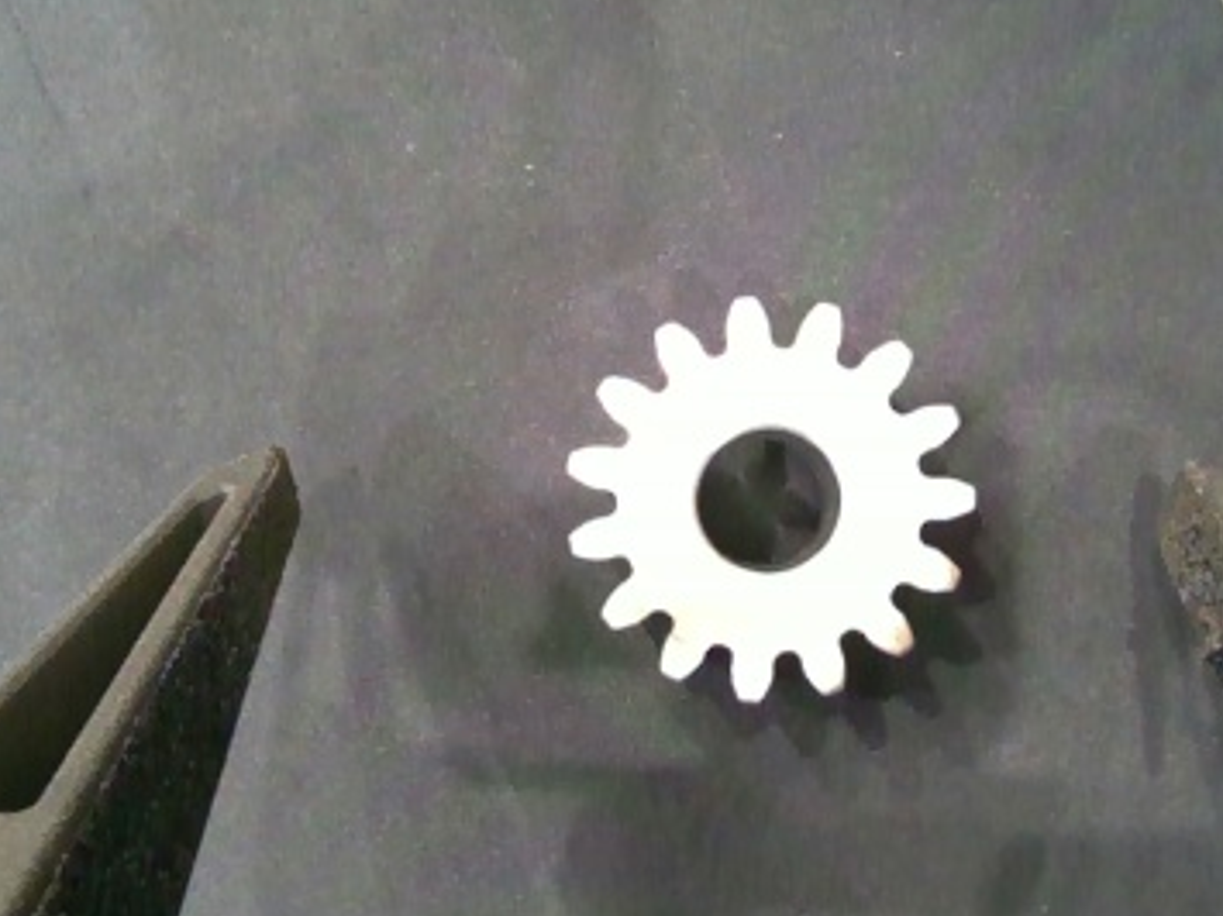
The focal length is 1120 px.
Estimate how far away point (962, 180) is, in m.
0.14
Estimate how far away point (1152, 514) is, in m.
0.14
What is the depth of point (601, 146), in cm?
14.6
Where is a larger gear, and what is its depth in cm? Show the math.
Location: (763, 387)
Endpoints: (619, 505), (974, 489)
Span in pixels = sqrt((974 - 619)^2 + (505 - 489)^2) = 355 px
Real span ≈ 3.8 cm
Distance from the camera = focal length * real span / span in pixels = 1120 * 3.8 / 355 = 12.0 cm
